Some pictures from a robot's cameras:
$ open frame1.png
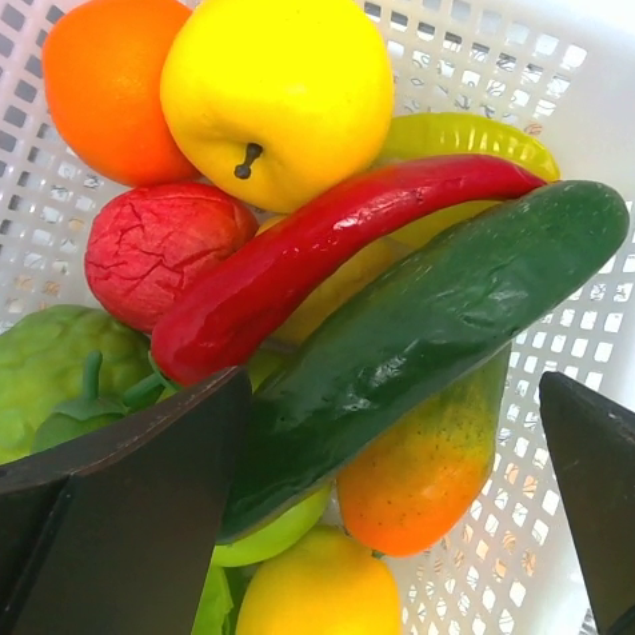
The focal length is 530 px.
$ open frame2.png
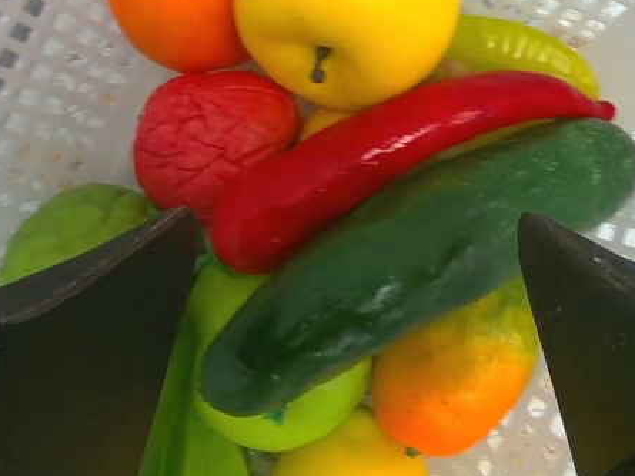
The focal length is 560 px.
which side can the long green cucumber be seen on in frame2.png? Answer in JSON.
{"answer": "right"}

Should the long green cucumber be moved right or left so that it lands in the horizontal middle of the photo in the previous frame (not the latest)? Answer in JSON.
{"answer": "left"}

